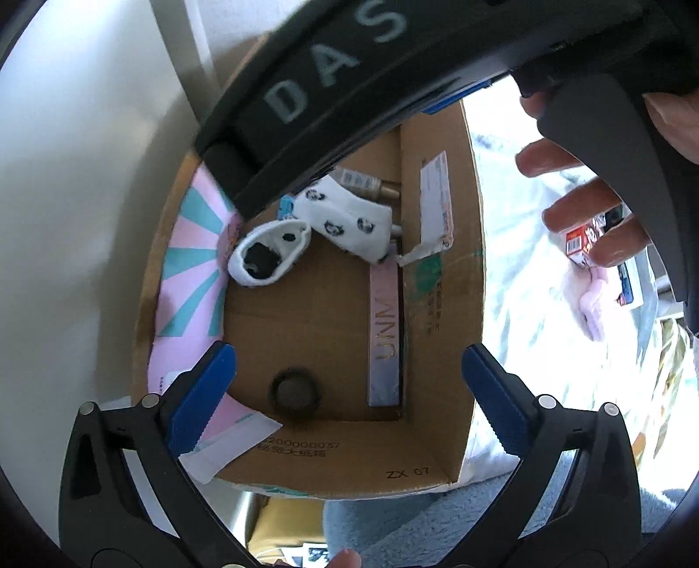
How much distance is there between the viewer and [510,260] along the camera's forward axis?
0.284 m

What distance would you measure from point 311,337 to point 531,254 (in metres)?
0.289

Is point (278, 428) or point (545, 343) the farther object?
point (545, 343)

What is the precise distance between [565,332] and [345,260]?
31.5cm

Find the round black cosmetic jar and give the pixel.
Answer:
[295, 392]

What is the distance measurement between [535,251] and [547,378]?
6.55 inches

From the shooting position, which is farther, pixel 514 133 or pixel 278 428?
pixel 514 133

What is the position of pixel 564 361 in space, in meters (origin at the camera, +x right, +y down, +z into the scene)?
(0.292, 0.111, 0.263)

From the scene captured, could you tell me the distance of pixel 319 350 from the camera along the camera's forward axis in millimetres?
213

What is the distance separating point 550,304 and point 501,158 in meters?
0.205

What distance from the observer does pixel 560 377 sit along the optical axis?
0.257m

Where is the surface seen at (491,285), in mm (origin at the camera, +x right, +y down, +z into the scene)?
(163, 7, 276)

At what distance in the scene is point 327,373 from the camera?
210mm

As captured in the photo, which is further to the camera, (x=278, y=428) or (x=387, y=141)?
(x=387, y=141)

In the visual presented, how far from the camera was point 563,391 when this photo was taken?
253 millimetres

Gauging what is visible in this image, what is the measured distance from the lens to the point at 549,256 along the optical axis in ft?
0.966

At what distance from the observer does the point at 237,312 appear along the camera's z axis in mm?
212

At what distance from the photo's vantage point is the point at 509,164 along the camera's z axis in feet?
0.974
